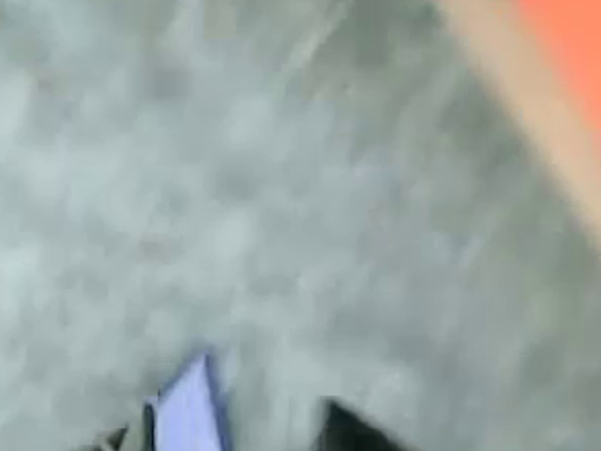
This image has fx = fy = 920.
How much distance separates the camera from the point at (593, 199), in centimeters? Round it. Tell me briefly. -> The distance between the lens and the point at (593, 199) is 18 centimeters.
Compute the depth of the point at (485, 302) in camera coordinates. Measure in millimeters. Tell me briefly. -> The depth of the point at (485, 302) is 185 millimeters.
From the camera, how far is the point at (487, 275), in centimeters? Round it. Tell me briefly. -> The distance between the lens and the point at (487, 275) is 18 centimeters.
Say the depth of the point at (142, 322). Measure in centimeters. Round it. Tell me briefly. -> The camera sees the point at (142, 322) at a depth of 18 centimeters.
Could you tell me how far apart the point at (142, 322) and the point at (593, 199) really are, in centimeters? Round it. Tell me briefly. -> Measured point to point, the point at (142, 322) and the point at (593, 199) are 9 centimeters apart.
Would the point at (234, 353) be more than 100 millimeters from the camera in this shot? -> Yes
